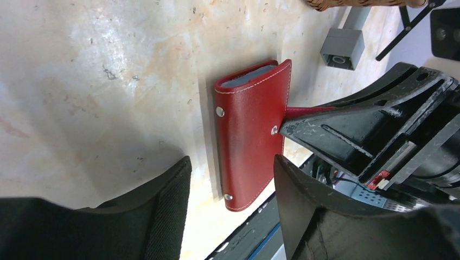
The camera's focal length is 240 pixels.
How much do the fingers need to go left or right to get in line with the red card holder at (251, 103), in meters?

Right 0.011 meters

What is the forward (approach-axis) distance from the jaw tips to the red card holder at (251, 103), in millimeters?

Roughly 30 millimeters

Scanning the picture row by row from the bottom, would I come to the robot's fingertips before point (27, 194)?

No

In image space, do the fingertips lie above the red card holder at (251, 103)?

No

